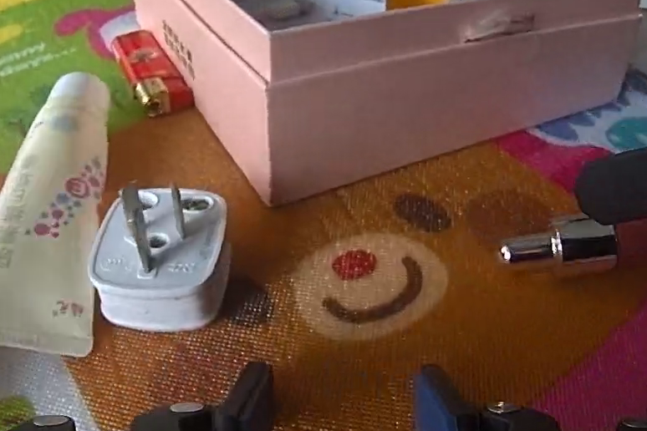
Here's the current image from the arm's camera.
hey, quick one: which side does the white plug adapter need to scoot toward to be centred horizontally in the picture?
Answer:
right
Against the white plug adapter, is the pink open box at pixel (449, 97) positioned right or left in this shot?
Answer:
right
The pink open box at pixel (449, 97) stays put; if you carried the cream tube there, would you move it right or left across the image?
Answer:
right
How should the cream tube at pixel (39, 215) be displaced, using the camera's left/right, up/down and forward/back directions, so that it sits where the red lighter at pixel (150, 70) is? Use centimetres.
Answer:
right by 0.9, then up by 7.3, then forward by 9.4
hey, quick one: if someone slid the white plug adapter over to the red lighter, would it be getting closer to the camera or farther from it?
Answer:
farther
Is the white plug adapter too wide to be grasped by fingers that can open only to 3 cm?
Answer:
Yep.
